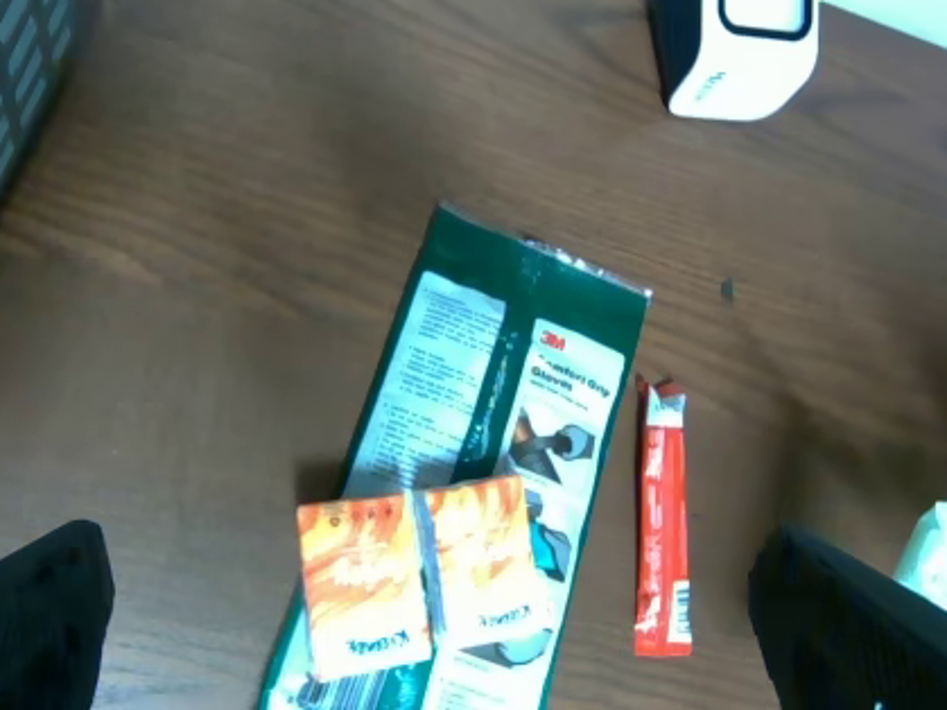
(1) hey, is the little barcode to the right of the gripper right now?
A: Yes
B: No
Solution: A
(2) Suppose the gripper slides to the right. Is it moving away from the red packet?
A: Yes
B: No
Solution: B
